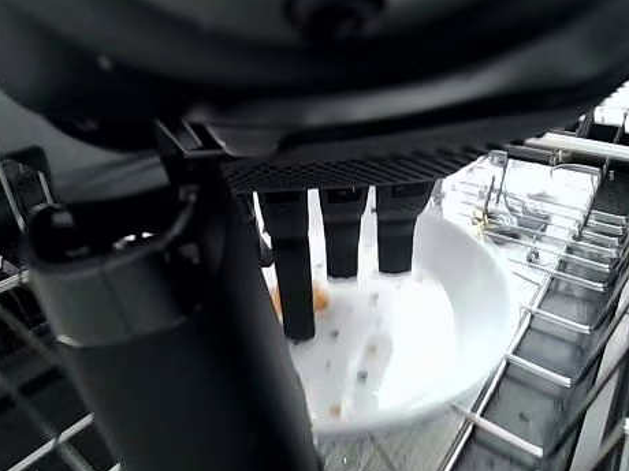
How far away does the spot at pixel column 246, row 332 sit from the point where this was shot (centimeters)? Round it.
6 cm
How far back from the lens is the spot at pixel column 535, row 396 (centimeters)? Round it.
20 cm
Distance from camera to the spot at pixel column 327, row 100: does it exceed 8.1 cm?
No
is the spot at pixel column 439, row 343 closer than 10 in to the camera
Yes
